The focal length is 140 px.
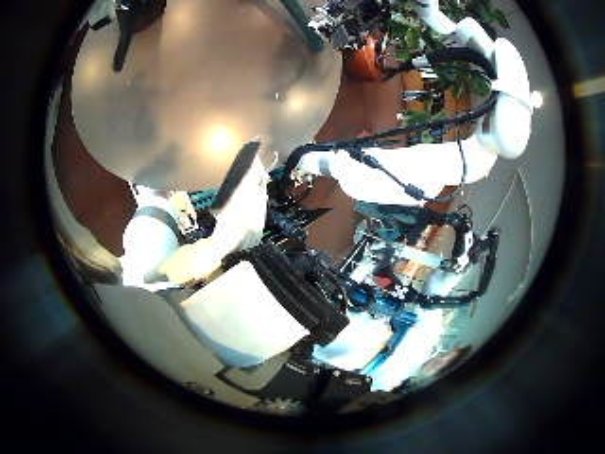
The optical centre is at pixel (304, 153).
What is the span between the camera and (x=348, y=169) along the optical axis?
12.96 inches

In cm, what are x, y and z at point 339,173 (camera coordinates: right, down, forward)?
(8.6, 4.8, 35.1)

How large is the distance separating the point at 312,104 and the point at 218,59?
0.971ft

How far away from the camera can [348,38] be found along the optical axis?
0.25 meters

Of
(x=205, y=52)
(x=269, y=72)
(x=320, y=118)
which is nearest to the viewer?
(x=205, y=52)

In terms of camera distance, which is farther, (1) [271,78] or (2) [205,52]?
(1) [271,78]

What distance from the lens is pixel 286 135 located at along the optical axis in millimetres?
387

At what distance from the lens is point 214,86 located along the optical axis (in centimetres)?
24.8

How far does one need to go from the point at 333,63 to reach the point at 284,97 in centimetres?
29.3

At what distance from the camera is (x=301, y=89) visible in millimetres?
405

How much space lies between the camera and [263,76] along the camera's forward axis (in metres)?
0.32

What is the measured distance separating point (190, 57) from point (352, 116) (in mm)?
2081

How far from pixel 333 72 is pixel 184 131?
1.695 feet

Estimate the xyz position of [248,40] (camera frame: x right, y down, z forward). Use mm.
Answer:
(-137, -276, 275)

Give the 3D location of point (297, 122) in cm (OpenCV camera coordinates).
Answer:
(-2.1, -9.2, 40.8)

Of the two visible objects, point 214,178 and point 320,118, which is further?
point 320,118

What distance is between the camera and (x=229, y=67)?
26.1 cm

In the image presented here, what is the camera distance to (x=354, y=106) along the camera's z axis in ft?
6.72

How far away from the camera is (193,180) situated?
0.791 feet

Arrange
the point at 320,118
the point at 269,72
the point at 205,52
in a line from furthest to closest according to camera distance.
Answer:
the point at 320,118 > the point at 269,72 > the point at 205,52

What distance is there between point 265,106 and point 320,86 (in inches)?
8.82

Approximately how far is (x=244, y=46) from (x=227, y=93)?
5.06 inches

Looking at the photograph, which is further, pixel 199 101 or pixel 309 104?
pixel 309 104
